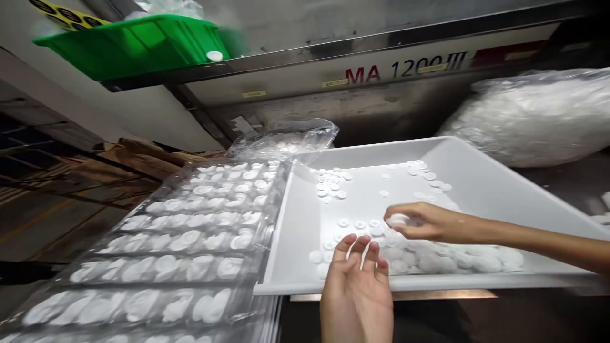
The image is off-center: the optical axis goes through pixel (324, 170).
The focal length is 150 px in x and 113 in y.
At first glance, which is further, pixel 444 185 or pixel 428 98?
pixel 428 98

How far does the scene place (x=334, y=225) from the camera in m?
0.353

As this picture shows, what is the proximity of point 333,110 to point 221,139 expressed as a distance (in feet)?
1.479

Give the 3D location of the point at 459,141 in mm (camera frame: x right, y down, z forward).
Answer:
(355, -102, 402)

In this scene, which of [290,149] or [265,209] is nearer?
[265,209]

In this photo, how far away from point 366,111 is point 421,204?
451mm

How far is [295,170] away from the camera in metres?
0.442

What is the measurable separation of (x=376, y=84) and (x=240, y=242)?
24.37 inches

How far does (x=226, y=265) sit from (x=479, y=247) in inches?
17.32

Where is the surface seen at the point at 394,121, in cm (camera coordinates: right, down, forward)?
(26.3, -24.7, 57.4)

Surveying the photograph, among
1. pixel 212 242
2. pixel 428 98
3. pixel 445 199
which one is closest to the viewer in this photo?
pixel 212 242

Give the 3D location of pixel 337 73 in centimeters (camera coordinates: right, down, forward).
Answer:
(3.6, -37.4, 44.1)

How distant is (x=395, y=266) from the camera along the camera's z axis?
27.3cm

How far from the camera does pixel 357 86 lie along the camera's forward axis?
45.8cm

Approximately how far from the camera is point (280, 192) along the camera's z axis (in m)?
0.352

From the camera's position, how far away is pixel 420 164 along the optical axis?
48.0cm

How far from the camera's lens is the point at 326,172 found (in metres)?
0.506

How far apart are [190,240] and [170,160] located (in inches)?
53.08

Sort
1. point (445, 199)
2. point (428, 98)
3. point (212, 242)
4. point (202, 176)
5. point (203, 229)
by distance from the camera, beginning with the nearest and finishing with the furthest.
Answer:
point (212, 242) < point (203, 229) < point (445, 199) < point (202, 176) < point (428, 98)

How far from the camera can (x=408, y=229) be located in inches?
7.71

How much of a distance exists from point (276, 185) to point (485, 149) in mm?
540

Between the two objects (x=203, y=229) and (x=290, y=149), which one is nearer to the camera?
(x=203, y=229)

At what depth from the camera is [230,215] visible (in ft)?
0.972
